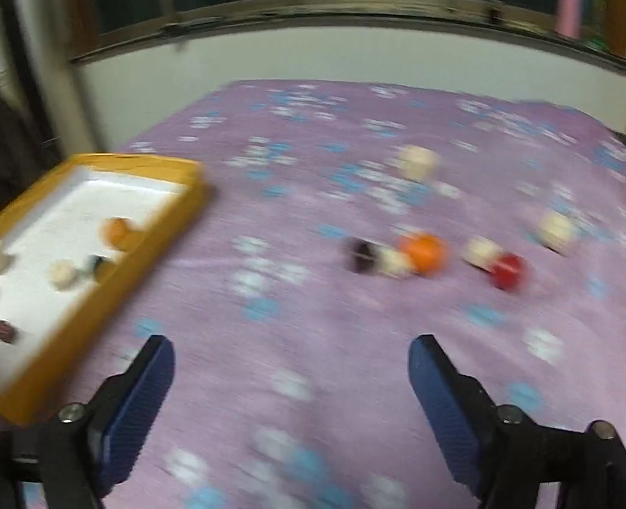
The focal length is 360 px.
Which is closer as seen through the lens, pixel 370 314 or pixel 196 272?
pixel 370 314

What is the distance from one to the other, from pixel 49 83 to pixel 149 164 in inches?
64.85

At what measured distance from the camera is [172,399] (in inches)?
8.14

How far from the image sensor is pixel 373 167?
1.334ft

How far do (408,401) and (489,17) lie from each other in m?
1.245

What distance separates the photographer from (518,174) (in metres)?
0.374

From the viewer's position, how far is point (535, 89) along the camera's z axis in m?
1.002

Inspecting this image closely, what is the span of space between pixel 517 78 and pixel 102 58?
1939 mm

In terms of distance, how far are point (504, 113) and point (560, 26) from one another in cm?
81.1

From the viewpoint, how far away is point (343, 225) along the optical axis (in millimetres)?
329

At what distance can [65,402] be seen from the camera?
198 millimetres

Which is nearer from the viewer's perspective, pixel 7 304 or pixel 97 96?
pixel 7 304

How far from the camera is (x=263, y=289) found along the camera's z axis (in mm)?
276

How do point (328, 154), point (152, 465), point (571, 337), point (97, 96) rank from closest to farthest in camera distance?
point (152, 465), point (571, 337), point (328, 154), point (97, 96)

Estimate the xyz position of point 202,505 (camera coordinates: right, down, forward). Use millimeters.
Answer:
(-57, 137, 155)

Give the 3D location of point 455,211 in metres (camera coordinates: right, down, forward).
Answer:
(0.139, -0.041, 0.332)

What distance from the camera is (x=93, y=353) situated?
0.762 ft

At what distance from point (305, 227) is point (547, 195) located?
26.9 centimetres

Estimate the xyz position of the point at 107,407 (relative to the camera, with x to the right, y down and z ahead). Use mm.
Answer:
(-48, 37, 70)

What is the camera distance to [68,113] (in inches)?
58.85

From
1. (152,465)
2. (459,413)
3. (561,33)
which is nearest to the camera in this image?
(459,413)

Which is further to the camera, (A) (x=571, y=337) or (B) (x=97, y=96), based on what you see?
(B) (x=97, y=96)

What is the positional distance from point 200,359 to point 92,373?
3.39 inches
